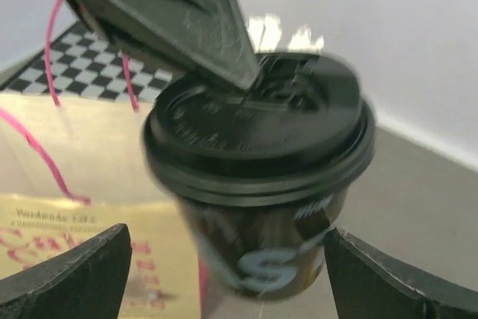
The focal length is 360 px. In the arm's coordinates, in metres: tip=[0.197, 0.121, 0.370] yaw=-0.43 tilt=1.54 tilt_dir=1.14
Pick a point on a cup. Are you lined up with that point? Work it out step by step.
Cup: pixel (259, 154)
Spot straight below the gripper: (227, 232)
Error right in the image ≈ 0.006 m
Error up in the image ≈ -0.007 m, ignoring height (the point only appears above the landing spot because of the viewpoint)
Image right, in the arm's axes = (cos(yaw), sin(yaw)) = (cos(-0.43), sin(-0.43)) = (0.909, -0.417)
Image up, in the arm's axes = (-sin(yaw), cos(yaw)) = (0.417, 0.909)
Move = error right × image right + error up × image up = 0.006 × (0.909, -0.417) + (-0.007) × (0.417, 0.909) = (0.003, -0.009) m
Target = tip + move = (0.197, 0.121) + (0.003, -0.009) = (0.200, 0.112) m
Distance to move = √(0.003² + (-0.009)²) = 0.009 m
Lined up (within 0.02 m)? 0.009 < 0.02, so yes
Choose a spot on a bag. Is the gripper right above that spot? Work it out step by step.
Bag: pixel (23, 203)
Spot straight below the gripper: (227, 232)
Error right in the image ≈ -0.144 m
Error up in the image ≈ 0.072 m
Image right, in the arm's axes = (cos(yaw), sin(yaw)) = (cos(-0.43), sin(-0.43)) = (0.909, -0.417)
Image up, in the arm's axes = (-sin(yaw), cos(yaw)) = (0.417, 0.909)
Move = error right × image right + error up × image up = -0.144 × (0.909, -0.417) + 0.072 × (0.417, 0.909) = (-0.101, 0.125) m
Target = tip + move = (0.197, 0.121) + (-0.101, 0.125) = (0.096, 0.246) m
Distance to move = √((-0.101)² + 0.125²) = 0.161 m
Lined up (within 0.02 m)? 0.161 ≥ 0.02, so no
